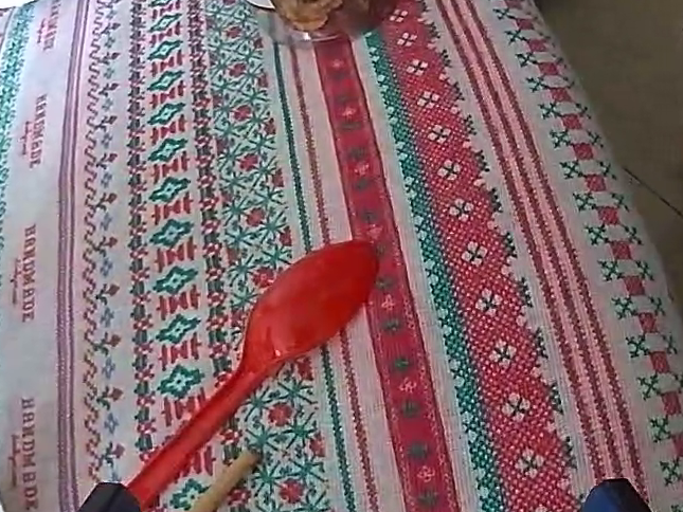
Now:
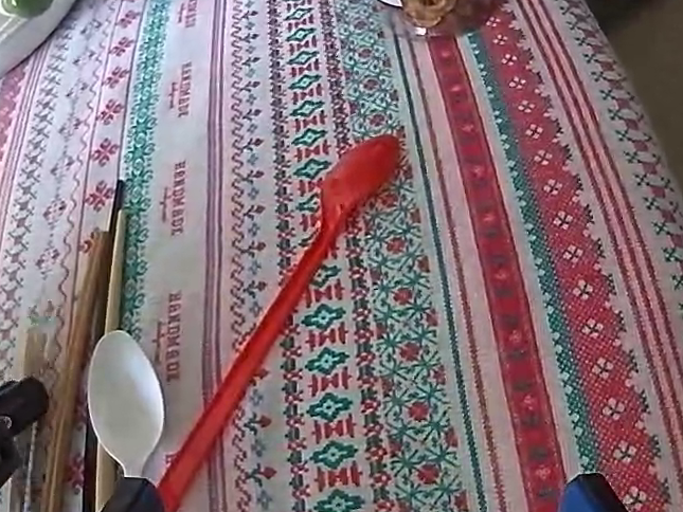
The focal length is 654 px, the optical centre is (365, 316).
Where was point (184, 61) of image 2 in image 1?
[39, 94]
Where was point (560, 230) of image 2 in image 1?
[485, 315]
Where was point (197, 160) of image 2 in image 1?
[48, 223]
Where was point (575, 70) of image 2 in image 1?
[505, 76]
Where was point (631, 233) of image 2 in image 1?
[583, 317]
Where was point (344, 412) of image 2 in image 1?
out of view
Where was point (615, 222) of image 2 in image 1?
[561, 302]
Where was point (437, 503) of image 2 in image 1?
out of view
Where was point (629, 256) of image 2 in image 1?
[580, 352]
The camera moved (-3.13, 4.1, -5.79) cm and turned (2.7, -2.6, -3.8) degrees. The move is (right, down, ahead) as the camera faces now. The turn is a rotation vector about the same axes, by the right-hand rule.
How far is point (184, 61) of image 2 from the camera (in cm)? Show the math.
Same point in image 1: (39, 94)
Lens distortion: too large to triangulate
Depth ≈ 32.9 cm
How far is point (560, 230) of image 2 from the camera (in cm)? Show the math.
Same point in image 1: (485, 315)
Lens distortion: too large to triangulate
Depth ≈ 22.5 cm
